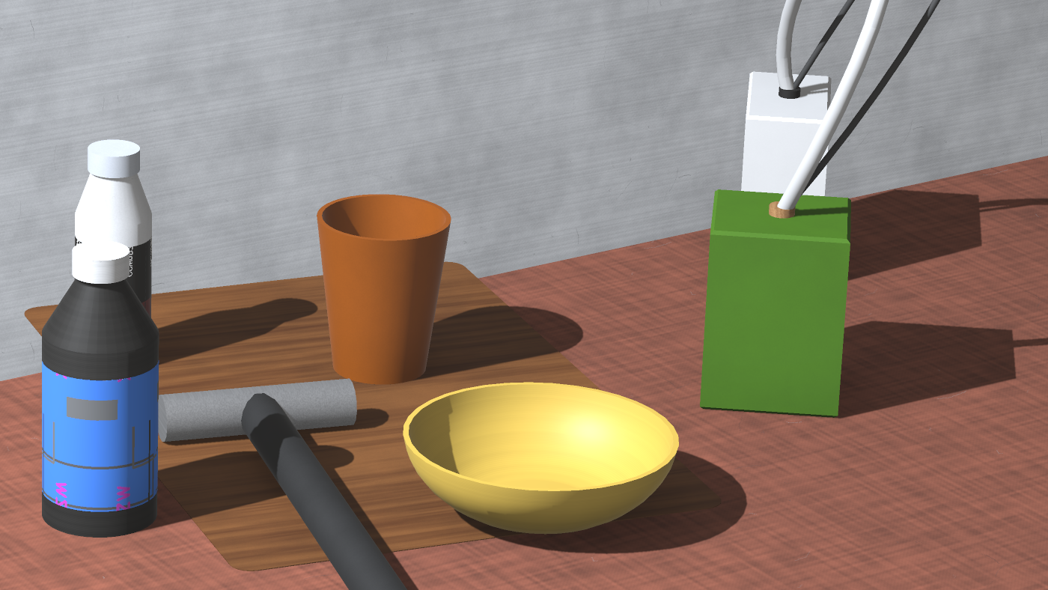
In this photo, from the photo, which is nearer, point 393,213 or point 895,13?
point 393,213

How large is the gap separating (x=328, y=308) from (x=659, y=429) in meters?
0.246

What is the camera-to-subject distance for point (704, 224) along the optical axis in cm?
322.3

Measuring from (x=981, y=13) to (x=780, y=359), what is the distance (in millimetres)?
935

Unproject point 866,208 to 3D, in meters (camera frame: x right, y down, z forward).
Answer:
(0.225, -0.057, 2.796)

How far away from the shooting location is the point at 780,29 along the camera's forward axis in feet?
8.624

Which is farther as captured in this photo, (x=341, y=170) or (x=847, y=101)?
(x=341, y=170)

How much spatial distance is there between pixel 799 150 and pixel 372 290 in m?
0.322

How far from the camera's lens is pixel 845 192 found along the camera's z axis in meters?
3.299

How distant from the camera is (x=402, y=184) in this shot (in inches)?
119.67

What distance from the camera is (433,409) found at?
234.3cm

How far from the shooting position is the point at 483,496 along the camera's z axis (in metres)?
2.247

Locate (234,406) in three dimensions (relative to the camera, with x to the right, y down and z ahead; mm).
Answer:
(-162, 63, 2384)

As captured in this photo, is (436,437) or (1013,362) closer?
(436,437)

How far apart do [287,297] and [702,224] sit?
682mm

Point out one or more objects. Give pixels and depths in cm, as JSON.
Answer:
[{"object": "cup", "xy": [382, 283], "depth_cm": 244.6}, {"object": "bottle", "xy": [99, 401], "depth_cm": 223.6}]

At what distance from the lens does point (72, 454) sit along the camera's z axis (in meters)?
2.250

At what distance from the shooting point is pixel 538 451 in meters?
2.366
